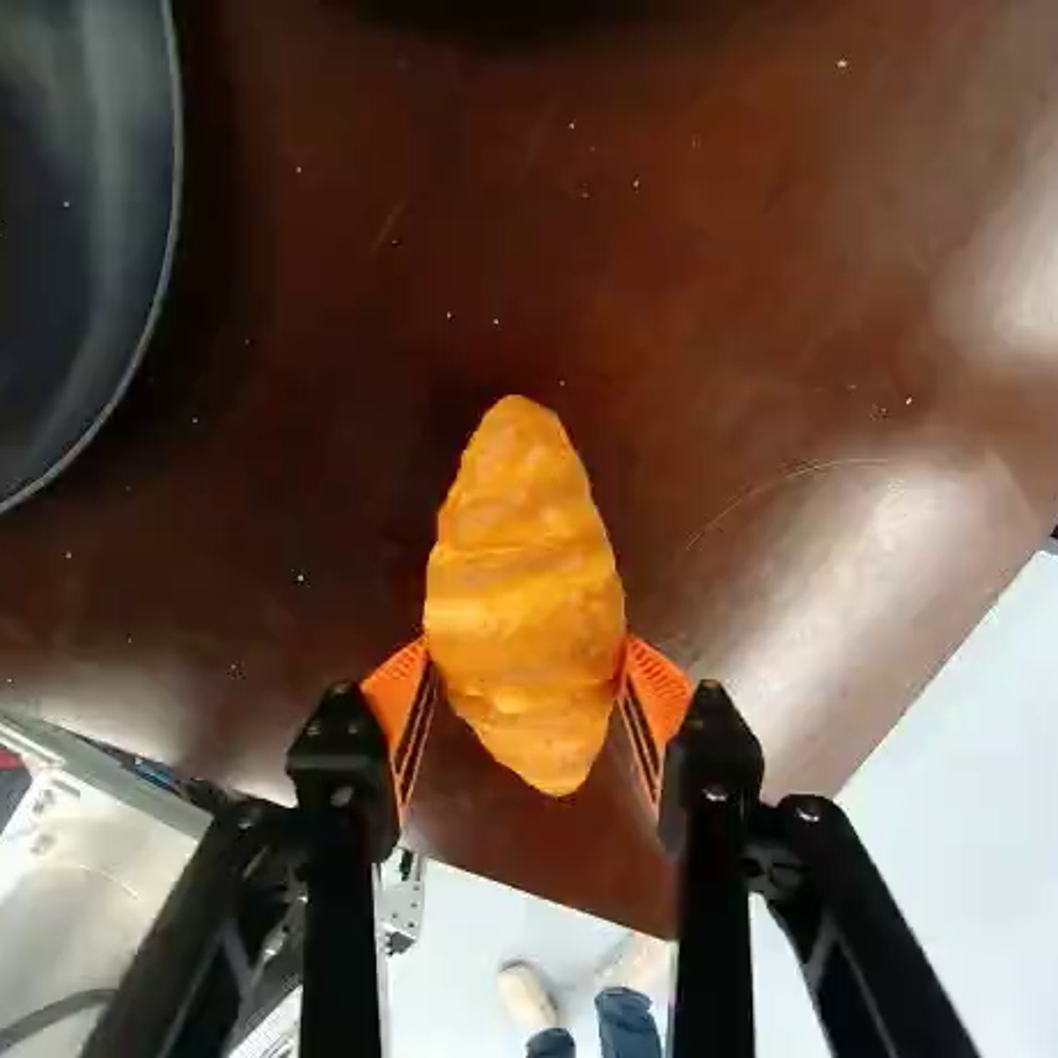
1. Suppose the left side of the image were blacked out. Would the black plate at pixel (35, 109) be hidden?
yes
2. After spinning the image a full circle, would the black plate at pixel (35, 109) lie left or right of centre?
left
